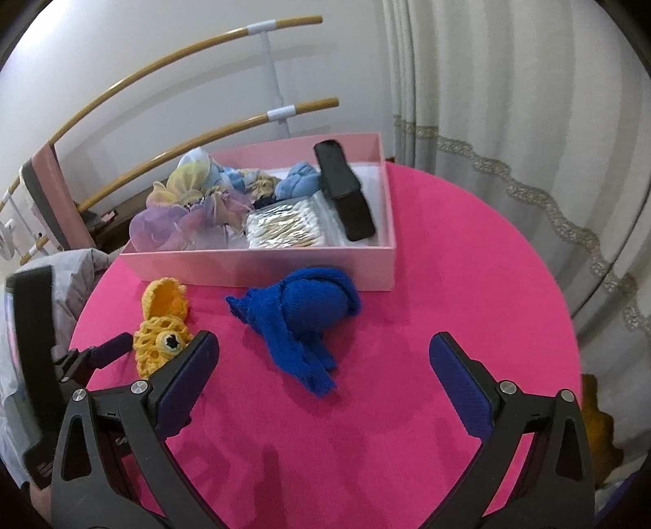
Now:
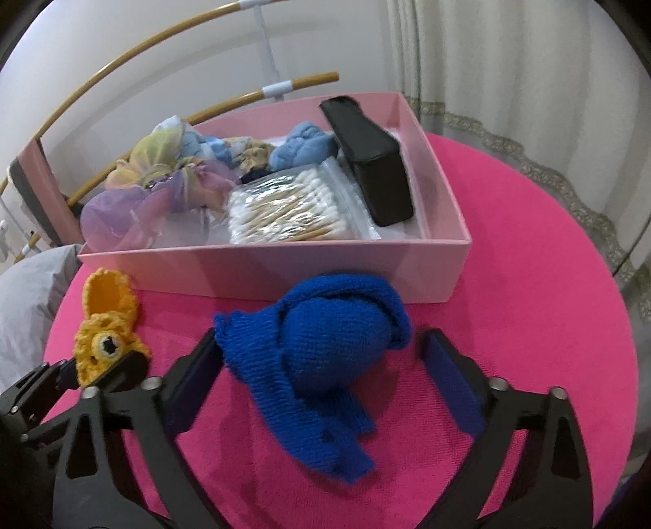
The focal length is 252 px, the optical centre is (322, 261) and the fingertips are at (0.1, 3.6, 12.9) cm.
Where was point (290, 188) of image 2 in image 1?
[289, 214]
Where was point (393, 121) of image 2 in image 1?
[375, 156]
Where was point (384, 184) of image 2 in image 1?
[351, 212]
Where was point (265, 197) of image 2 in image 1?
[272, 219]
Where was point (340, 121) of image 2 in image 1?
[325, 163]
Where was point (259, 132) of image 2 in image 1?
[266, 164]
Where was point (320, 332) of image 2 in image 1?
[304, 297]
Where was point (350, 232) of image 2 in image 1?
[327, 244]
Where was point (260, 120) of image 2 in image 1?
[267, 153]
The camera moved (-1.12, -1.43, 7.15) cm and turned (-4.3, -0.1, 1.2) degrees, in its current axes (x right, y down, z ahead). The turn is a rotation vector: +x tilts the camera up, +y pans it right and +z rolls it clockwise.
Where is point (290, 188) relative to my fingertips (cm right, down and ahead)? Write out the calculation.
Same point in image 1: (289, 214)
Lens distortion: small
With the camera's turn undone = (289, 214) rotated by (4.3, 0.1, -1.2) degrees = (288, 195)
Disparity in y = 195 − 188 = 7 px, too small to triangulate
Estimated depth ≈ 15.1 cm
Right of the camera ≈ -2.0 cm
Down from the camera ≈ -4.5 cm
Offset = (right, down, depth) − fingertips = (-2.0, -4.5, 15.1) − (0.1, 3.6, 12.9) = (-2.1, -8.1, 2.2) cm
Between the fingers? no
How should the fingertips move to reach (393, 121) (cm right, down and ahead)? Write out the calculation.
Same point in image 1: (375, 156)
Lens distortion: too large to triangulate
Estimated depth ≈ 25.3 cm
Right of the camera ≈ 8.2 cm
Down from the camera ≈ -16.4 cm
Offset = (right, down, depth) − fingertips = (8.2, -16.4, 25.3) − (0.1, 3.6, 12.9) = (8.1, -20.0, 12.4) cm
Between the fingers? no
